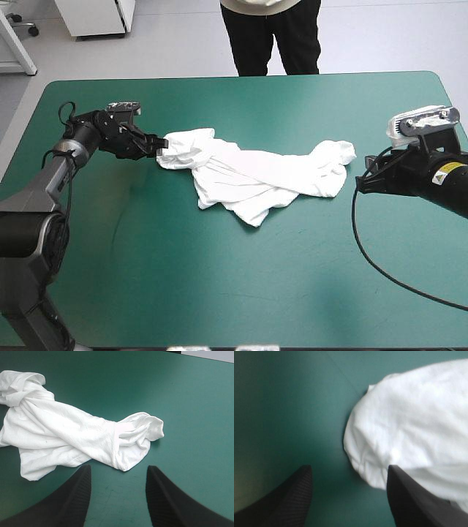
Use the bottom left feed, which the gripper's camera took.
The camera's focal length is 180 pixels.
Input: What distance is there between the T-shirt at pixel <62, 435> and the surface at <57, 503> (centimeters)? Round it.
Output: 39
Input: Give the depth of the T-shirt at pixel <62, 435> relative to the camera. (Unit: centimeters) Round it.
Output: 45
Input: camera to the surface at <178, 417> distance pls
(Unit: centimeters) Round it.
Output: 48
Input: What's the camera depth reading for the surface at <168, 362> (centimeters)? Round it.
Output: 59
